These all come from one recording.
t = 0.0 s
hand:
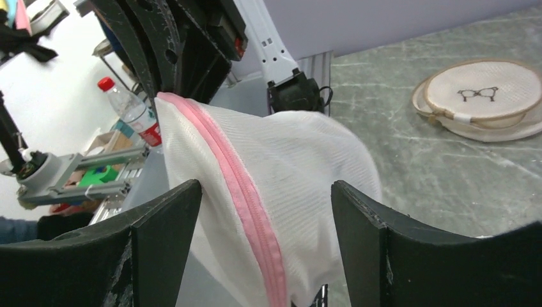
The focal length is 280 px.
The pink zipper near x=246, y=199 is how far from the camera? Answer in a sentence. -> Its depth is about 13.3 cm.
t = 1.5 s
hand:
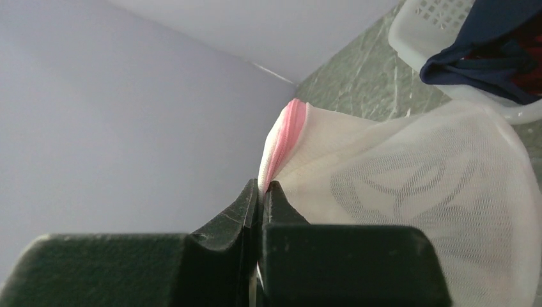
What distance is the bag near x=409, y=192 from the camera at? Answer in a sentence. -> That's 16.7 cm.
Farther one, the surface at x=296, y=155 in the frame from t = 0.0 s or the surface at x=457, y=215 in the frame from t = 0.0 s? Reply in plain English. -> The surface at x=457, y=215 in the frame from t = 0.0 s, by depth.
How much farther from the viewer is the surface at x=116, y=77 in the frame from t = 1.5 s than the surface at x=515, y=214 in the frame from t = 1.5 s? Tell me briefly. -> 61.7 cm more distance.
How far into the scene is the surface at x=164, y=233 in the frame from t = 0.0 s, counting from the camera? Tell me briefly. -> About 10.3 cm from the camera.
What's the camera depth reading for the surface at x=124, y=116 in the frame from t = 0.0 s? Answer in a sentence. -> The camera is 64.6 cm from the surface at x=124, y=116 in the frame from t = 0.0 s.
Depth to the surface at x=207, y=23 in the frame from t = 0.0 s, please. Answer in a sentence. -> The camera is 17.3 cm from the surface at x=207, y=23 in the frame from t = 0.0 s.
